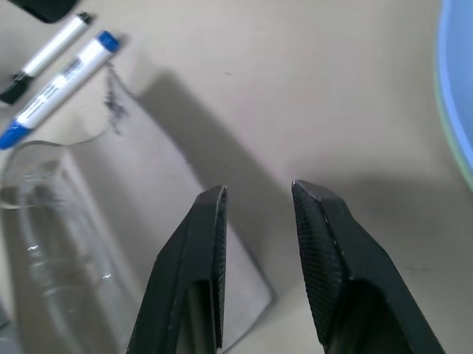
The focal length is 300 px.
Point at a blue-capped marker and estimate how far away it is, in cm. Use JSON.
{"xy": [100, 48], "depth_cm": 19.4}
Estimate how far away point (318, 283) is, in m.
0.073
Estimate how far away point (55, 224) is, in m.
0.169
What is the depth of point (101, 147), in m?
0.184
